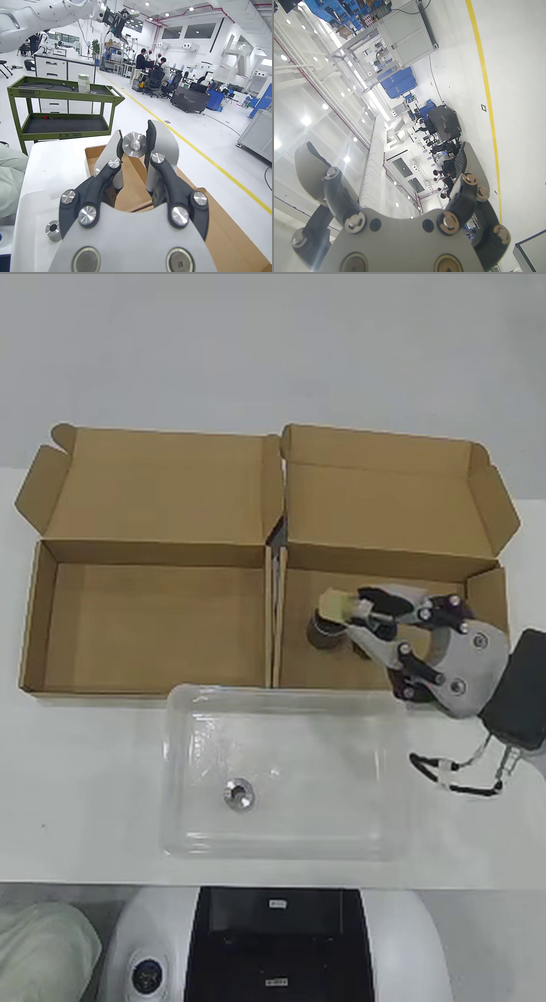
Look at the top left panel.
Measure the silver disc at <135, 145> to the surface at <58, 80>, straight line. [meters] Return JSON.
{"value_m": 1.21}

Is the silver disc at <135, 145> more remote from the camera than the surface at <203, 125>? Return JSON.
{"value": false}

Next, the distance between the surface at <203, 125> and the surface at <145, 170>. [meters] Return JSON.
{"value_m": 3.15}

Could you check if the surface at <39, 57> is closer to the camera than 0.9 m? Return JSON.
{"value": false}

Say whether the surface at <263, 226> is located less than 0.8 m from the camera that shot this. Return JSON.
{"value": false}

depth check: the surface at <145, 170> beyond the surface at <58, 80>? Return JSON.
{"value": false}

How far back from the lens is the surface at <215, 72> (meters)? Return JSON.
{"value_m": 3.50}

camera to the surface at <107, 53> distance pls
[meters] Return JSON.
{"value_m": 5.85}

